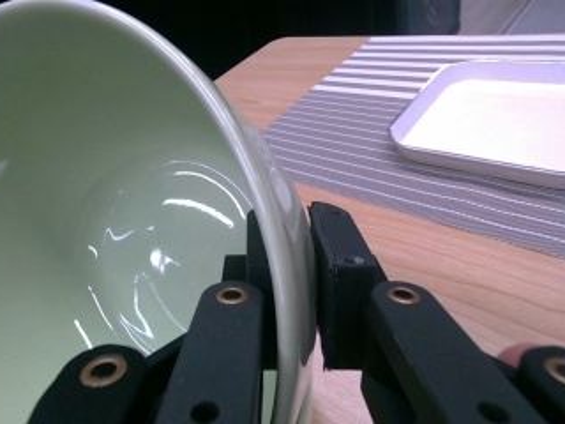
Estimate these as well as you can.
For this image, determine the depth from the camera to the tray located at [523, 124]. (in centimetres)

That's 31.3 cm.

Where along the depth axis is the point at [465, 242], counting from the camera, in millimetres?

Looks like 246 mm.

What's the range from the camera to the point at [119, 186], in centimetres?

The point at [119, 186] sits about 16.3 cm away.

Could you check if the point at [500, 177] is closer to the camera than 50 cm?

Yep

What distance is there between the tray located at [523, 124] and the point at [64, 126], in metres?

Around 0.325 m.

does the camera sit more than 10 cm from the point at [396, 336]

Nope

